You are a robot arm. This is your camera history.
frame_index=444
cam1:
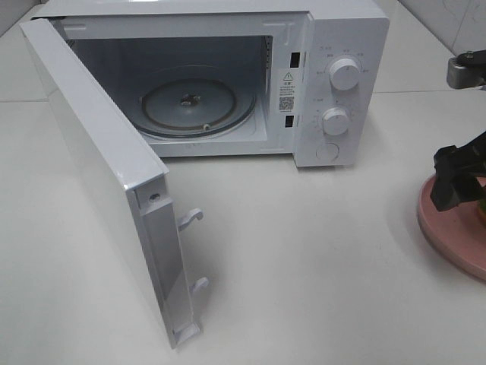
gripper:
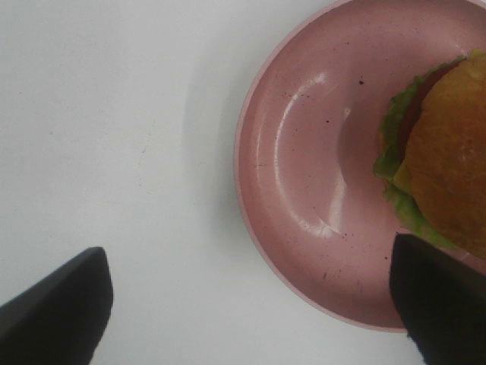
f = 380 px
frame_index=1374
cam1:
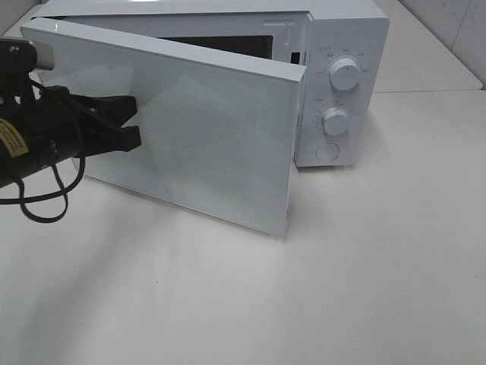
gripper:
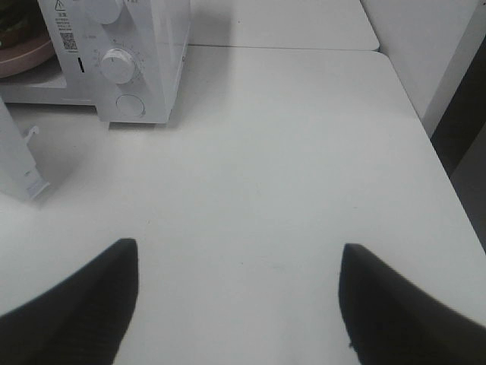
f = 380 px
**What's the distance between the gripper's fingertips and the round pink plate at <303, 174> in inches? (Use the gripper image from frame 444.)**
4.6

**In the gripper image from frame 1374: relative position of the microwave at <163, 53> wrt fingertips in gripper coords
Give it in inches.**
left 3.4, then up 1.5, then forward 14.5

